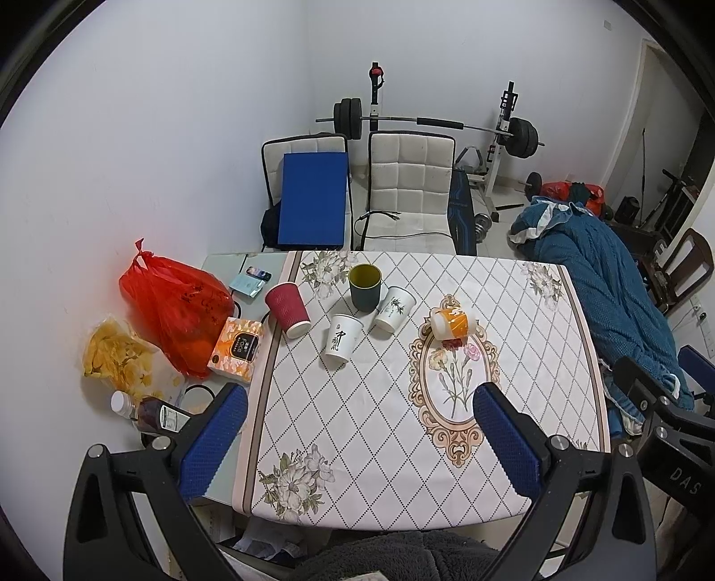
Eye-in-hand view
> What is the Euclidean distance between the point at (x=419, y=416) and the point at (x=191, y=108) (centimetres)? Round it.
That's roughly 103 centimetres.
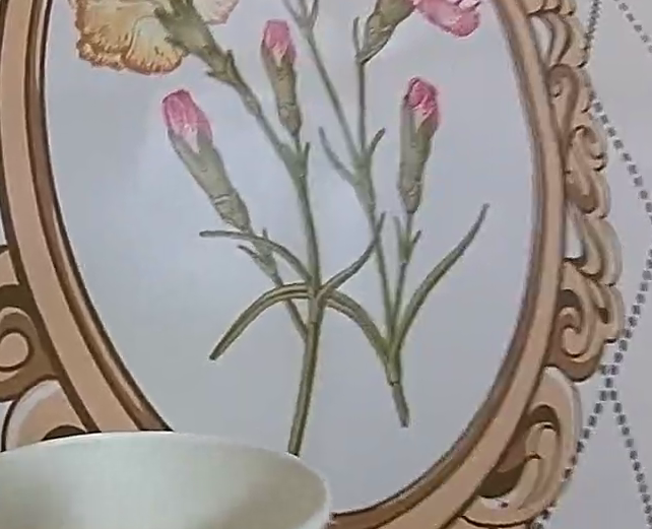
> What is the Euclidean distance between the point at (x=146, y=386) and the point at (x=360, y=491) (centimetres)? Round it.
That's roughly 6 centimetres.
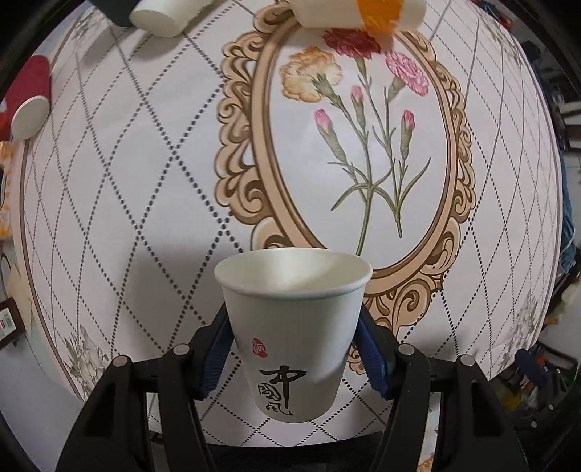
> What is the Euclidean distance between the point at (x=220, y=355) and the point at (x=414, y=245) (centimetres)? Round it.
That's roughly 15 centimetres.
